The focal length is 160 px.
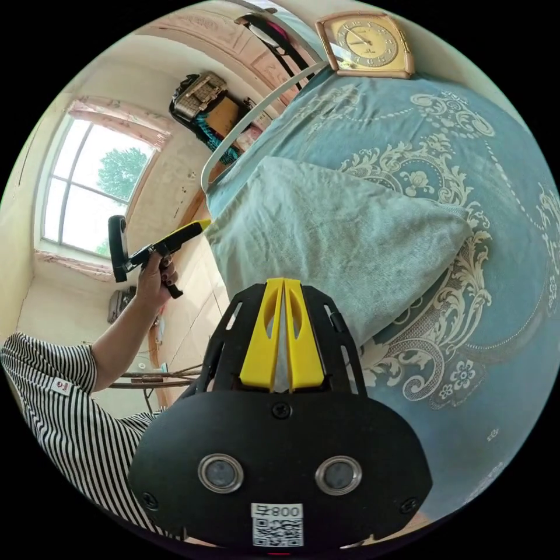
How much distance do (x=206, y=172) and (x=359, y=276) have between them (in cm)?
62.3

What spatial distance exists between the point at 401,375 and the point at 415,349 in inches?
1.39

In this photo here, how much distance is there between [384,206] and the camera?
181 mm

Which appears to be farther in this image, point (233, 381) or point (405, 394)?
point (405, 394)

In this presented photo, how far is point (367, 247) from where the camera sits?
19.3 cm

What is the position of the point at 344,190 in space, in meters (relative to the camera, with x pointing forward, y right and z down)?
(0.210, 0.092, -0.139)

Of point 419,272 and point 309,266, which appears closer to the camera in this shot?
point 419,272

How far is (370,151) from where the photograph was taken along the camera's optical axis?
204mm

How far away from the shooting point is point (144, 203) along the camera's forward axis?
173.6cm

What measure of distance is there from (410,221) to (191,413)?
10.37 inches

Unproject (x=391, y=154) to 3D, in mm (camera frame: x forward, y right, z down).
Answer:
(181, 179, -212)

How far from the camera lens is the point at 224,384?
2.19 inches

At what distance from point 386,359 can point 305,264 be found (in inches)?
6.34

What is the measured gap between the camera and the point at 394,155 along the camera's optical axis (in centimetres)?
17.8

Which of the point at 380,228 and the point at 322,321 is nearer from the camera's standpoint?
the point at 322,321

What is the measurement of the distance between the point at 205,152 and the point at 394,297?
10.030 ft

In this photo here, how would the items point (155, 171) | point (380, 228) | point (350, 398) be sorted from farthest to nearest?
1. point (155, 171)
2. point (380, 228)
3. point (350, 398)

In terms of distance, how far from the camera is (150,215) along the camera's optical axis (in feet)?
6.22

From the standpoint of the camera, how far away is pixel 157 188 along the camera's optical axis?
1763mm

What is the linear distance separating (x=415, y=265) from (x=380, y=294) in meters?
0.06

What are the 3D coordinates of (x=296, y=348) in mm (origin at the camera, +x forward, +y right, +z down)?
(71, 6, 29)

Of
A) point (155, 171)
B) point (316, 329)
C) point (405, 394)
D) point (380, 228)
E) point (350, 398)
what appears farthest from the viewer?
point (155, 171)

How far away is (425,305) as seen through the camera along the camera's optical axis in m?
0.14
